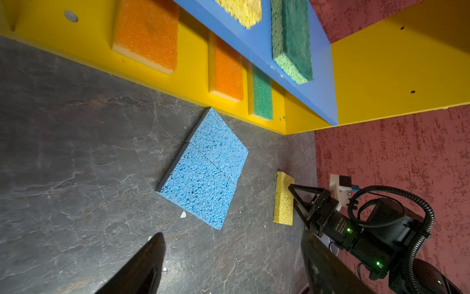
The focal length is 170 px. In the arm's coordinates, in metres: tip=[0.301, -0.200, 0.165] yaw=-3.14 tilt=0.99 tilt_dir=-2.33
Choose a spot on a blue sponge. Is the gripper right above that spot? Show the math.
Blue sponge: pixel (194, 185)
Where the gripper would land: (136, 209)
Gap right in the picture: about 0.070 m
Gap up in the picture: about 0.025 m
Picture right, in the arm's axes = (cos(yaw), sin(yaw)) = (cos(-3.14), sin(-3.14)) = (-1.000, -0.002)
Picture up, in the arm's axes = (-sin(yaw), cos(yaw)) = (0.002, -1.000)
Move = gap right * picture right + gap up * picture up = 0.070 * (-1.000, -0.002) + 0.025 * (0.002, -1.000) = (-0.070, -0.025) m
Target = tip + move = (0.301, -0.200) + (-0.070, -0.025) = (0.231, -0.225) m
Length of the move = sqrt((-0.070)^2 + (-0.025)^2) = 0.074 m
Lined up (within 0.02 m)? 0.074 >= 0.02, so no
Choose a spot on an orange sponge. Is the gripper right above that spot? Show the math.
Orange sponge: pixel (146, 27)
Where the gripper would land: (136, 209)
Gap right in the picture: about -0.021 m (measured parallel to the ground, though from here the point appears right of the landing spot)
Gap up in the picture: about 0.199 m
Picture right, in the arm's axes = (cos(yaw), sin(yaw)) = (cos(-3.14), sin(-3.14)) = (-1.000, -0.002)
Picture up, in the arm's axes = (-sin(yaw), cos(yaw)) = (0.002, -1.000)
Move = gap right * picture right + gap up * picture up = -0.021 * (-1.000, -0.002) + 0.199 * (0.002, -1.000) = (0.021, -0.199) m
Target = tip + move = (0.301, -0.200) + (0.021, -0.199) = (0.322, -0.399) m
Length of the move = sqrt(0.021^2 + (-0.199)^2) = 0.200 m
Lined up (within 0.02 m)? 0.200 >= 0.02, so no
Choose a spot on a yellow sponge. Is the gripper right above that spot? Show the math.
Yellow sponge: pixel (284, 198)
Where the gripper would land: (136, 209)
Gap right in the picture: about 0.351 m
Gap up in the picture: about -0.014 m (measured parallel to the ground, though from here the point appears above the landing spot)
Picture right, in the arm's axes = (cos(yaw), sin(yaw)) = (cos(-3.14), sin(-3.14)) = (-1.000, -0.002)
Picture up, in the arm's axes = (-sin(yaw), cos(yaw)) = (0.002, -1.000)
Move = gap right * picture right + gap up * picture up = 0.351 * (-1.000, -0.002) + (-0.014) * (0.002, -1.000) = (-0.351, 0.013) m
Target = tip + move = (0.301, -0.200) + (-0.351, 0.013) = (-0.050, -0.187) m
Length of the move = sqrt((-0.351)^2 + 0.013^2) = 0.351 m
Lined up (within 0.02 m)? 0.351 >= 0.02, so no
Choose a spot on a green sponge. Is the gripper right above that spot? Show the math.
Green sponge: pixel (260, 92)
Where the gripper would land: (136, 209)
Gap right in the picture: about 0.217 m
Gap up in the picture: about 0.210 m
Picture right, in the arm's axes = (cos(yaw), sin(yaw)) = (cos(-3.14), sin(-3.14)) = (-1.000, -0.002)
Picture up, in the arm's axes = (-sin(yaw), cos(yaw)) = (0.002, -1.000)
Move = gap right * picture right + gap up * picture up = 0.217 * (-1.000, -0.002) + 0.210 * (0.002, -1.000) = (-0.217, -0.210) m
Target = tip + move = (0.301, -0.200) + (-0.217, -0.210) = (0.084, -0.410) m
Length of the move = sqrt((-0.217)^2 + (-0.210)^2) = 0.302 m
Lined up (within 0.02 m)? 0.302 >= 0.02, so no
